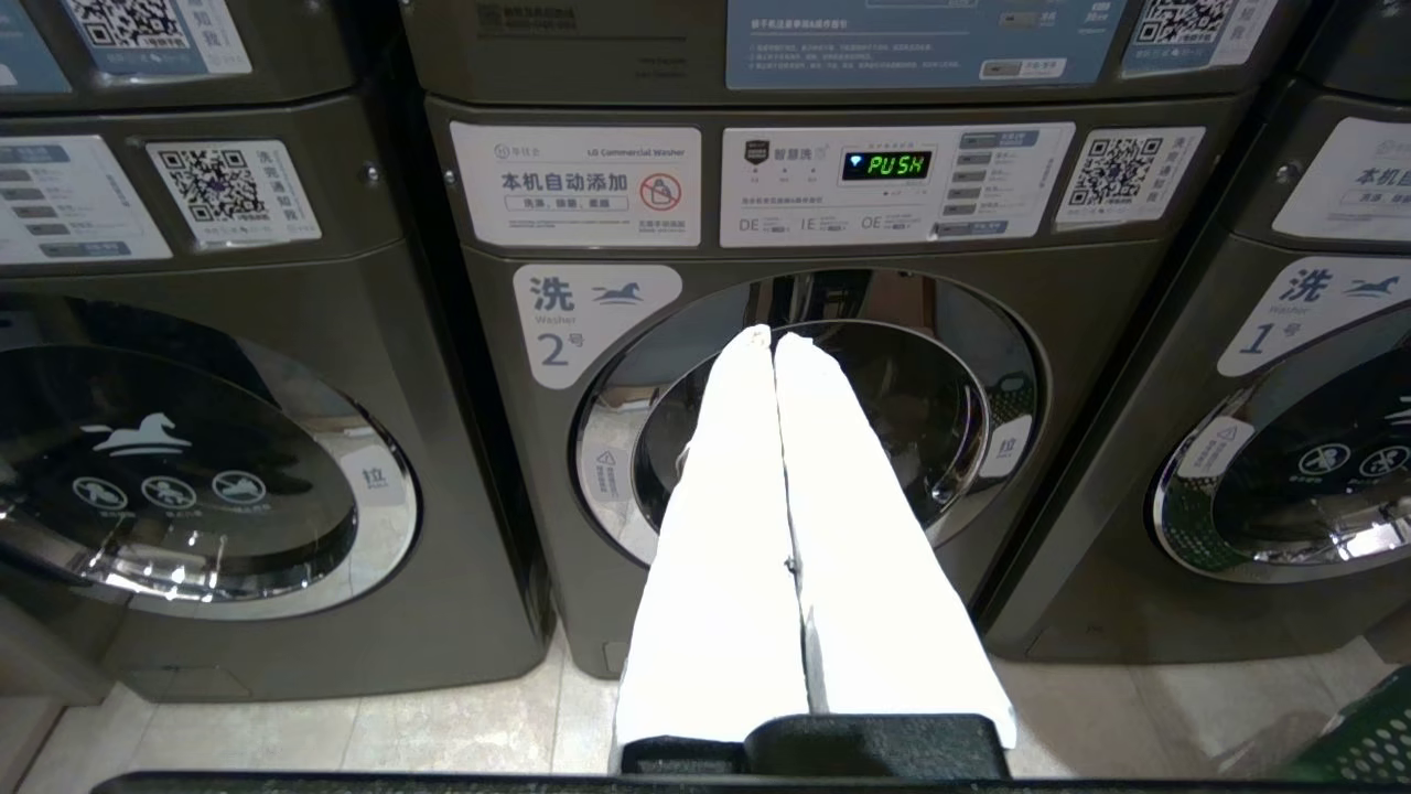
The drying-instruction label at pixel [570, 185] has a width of 9.9 centimeters.
